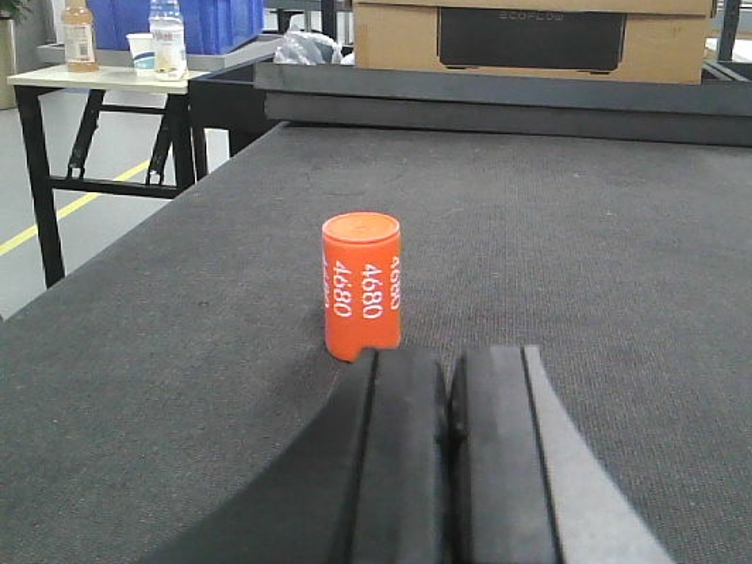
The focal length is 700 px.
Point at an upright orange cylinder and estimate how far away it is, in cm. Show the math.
Pixel: (363, 286)
Endpoints: (324, 287), (400, 286)
Size in the image = sqrt((400 - 324)**2 + (287 - 286)**2) = 76 px
Real size ~ 4.4 cm
Distance = focal length * real size / size in the image = 700 * 4.4 / 76 = 40.5 cm
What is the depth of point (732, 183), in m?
0.752
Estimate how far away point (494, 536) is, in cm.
7.1
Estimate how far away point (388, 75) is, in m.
0.918
